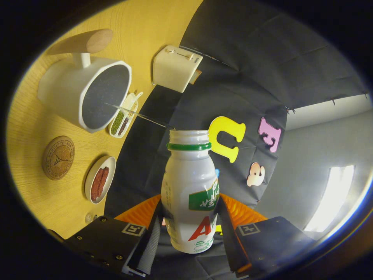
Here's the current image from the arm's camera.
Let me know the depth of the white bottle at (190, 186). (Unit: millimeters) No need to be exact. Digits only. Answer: 94
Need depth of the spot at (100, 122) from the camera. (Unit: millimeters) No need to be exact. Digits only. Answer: 109
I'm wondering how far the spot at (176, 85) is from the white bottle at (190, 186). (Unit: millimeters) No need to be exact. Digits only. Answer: 520
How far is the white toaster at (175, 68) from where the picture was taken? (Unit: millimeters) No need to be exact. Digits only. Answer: 388
